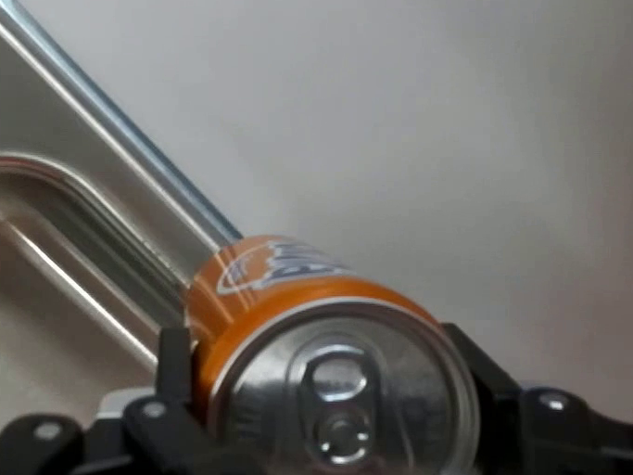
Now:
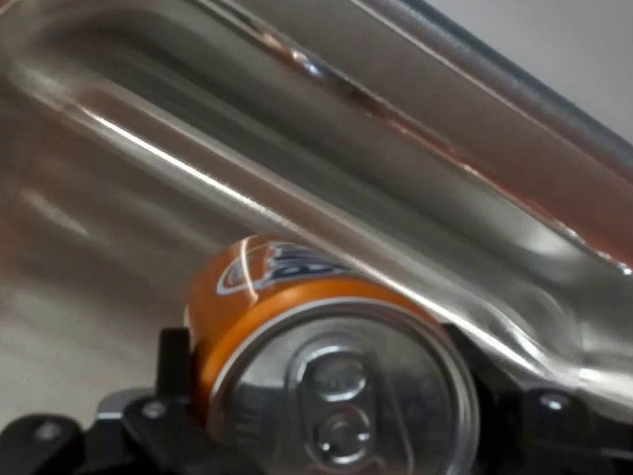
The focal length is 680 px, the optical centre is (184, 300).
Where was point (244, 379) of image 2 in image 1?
moved
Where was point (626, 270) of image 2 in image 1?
hidden
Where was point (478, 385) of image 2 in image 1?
on the gripper
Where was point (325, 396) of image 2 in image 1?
moved
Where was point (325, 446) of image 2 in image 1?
moved
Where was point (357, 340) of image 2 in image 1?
moved
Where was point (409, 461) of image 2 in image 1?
moved
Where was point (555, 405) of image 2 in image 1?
on the gripper
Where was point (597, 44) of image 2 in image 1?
hidden
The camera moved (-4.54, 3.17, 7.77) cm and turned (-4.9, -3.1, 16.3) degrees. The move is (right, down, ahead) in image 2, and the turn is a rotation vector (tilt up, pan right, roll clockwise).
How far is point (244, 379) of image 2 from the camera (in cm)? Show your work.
Match in image 1: it moved, so can't triangulate
Estimated depth ≈ 14.0 cm
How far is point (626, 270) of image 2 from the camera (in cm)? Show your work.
Match in image 1: hidden, so can't triangulate
Estimated depth ≈ 23.1 cm
